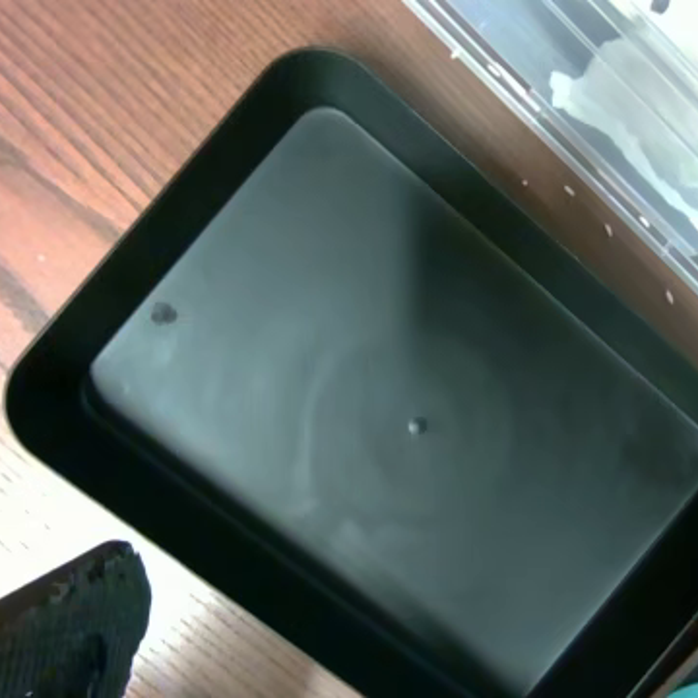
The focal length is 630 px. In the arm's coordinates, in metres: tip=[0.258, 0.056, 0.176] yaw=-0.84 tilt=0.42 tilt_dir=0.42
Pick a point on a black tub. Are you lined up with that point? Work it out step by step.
Black tub: pixel (392, 410)
Where the gripper would land: (373, 405)
Offset right in the image ≈ 0.009 m
Offset up in the image ≈ -0.002 m
Image right, in the arm's axes = (cos(yaw), sin(yaw)) = (cos(-0.84), sin(-0.84)) = (0.667, -0.745)
Image up, in the arm's axes = (-sin(yaw), cos(yaw)) = (0.745, 0.667)
Move = offset right * image right + offset up * image up = 0.009 * (0.667, -0.745) + (-0.002) * (0.745, 0.667) = (0.005, -0.008) m
Target = tip + move = (0.258, 0.056) + (0.005, -0.008) = (0.263, 0.048) m
Length of the move = sqrt(0.005^2 + (-0.008)^2) = 0.009 m
Lined up (within 0.02 m)? 0.009 < 0.02, so yes
